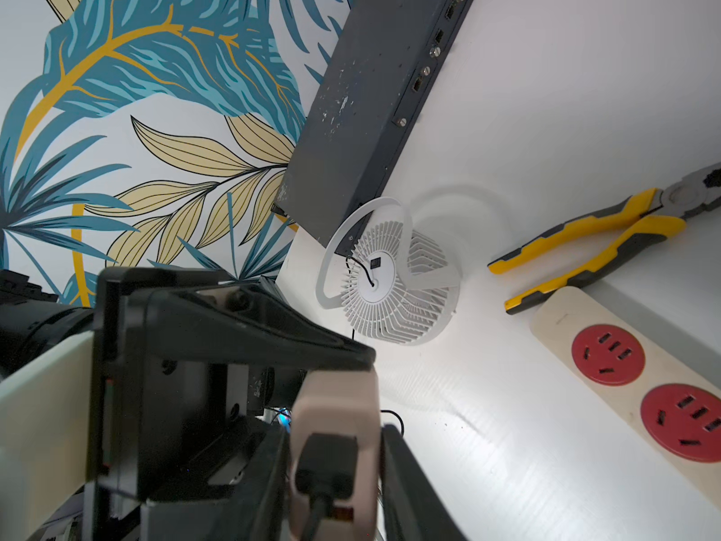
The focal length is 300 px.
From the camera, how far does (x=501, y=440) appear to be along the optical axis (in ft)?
0.92

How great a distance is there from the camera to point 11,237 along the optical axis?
452 millimetres

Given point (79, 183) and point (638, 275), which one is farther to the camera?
point (79, 183)

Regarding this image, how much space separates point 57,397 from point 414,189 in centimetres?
40.2

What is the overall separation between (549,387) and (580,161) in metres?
0.18

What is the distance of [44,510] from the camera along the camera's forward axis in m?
0.08

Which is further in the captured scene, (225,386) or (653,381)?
(653,381)

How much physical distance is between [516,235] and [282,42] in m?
0.55

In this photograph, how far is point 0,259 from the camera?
455 millimetres

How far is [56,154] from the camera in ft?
1.46

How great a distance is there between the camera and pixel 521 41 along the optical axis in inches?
14.06

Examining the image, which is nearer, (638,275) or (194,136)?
(638,275)

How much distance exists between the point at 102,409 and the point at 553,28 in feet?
1.53

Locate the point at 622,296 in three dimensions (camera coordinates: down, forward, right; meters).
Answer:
(0.018, 0.244, 0.191)

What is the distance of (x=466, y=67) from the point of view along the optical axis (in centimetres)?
40.7

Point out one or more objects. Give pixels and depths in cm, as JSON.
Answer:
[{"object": "power strip", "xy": [663, 375], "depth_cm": 20.1}, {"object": "white desk fan", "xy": [389, 280], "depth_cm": 32.6}, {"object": "pinkish-beige plug", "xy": [337, 406], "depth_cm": 8.3}]

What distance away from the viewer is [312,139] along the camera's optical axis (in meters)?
0.60

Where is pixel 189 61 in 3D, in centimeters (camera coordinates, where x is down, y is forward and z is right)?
(-34.1, 49.7, -30.0)
